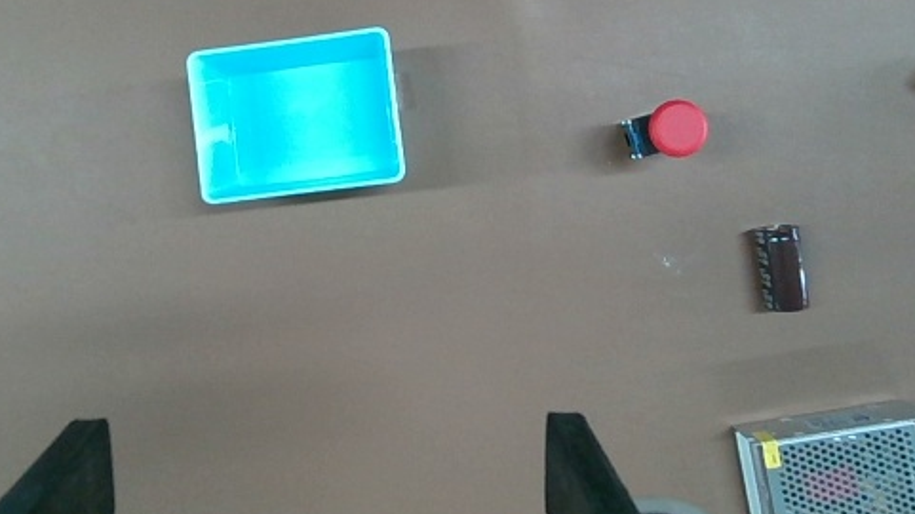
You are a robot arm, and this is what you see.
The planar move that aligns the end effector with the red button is 20.9 cm right and 5.2 cm up.
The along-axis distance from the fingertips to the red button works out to 32.8 cm.
